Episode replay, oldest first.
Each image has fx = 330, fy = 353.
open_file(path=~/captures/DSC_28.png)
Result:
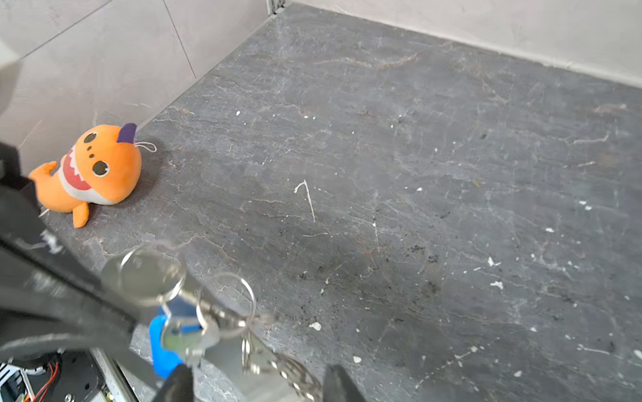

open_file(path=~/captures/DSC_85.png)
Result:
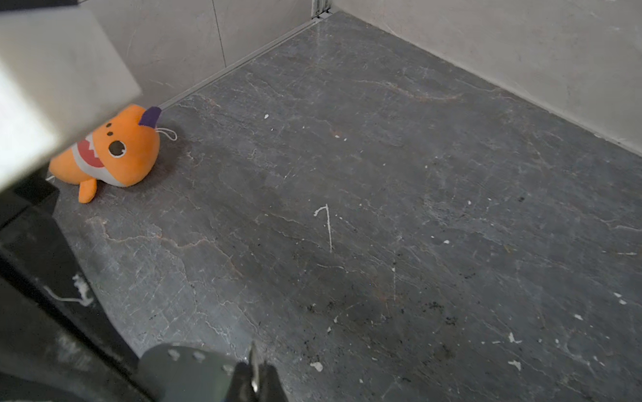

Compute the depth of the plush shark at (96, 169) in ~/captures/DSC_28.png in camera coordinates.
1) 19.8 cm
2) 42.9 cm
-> 2
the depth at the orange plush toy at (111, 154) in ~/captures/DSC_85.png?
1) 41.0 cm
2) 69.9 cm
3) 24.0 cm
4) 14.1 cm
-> 1
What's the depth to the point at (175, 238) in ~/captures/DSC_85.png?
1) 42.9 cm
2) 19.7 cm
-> 1
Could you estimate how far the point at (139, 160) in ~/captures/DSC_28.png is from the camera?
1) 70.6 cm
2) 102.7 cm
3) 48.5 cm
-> 3
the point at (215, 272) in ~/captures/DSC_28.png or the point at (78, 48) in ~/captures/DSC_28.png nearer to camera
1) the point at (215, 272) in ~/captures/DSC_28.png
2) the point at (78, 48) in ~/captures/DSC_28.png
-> 1
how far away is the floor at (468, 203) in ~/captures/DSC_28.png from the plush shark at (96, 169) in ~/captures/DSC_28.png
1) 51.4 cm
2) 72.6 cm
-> 1
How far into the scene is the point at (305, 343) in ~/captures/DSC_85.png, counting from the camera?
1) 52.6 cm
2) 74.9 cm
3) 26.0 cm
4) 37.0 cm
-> 4
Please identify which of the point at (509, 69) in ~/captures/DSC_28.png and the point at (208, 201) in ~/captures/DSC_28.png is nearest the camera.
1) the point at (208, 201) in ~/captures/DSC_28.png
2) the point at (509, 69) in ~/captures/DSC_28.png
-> 1
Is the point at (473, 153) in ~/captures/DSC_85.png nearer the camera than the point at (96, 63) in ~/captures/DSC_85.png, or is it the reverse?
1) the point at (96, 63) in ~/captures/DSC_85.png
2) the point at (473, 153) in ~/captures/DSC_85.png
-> 1
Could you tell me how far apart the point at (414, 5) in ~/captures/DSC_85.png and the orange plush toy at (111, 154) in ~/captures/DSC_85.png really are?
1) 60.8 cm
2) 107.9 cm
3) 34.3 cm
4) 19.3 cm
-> 1
